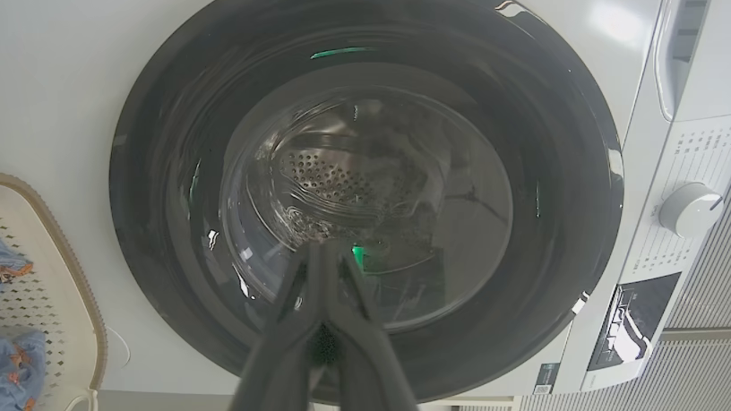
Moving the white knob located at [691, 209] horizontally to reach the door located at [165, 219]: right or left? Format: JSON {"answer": "left"}
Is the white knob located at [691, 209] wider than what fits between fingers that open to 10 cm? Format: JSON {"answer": false}
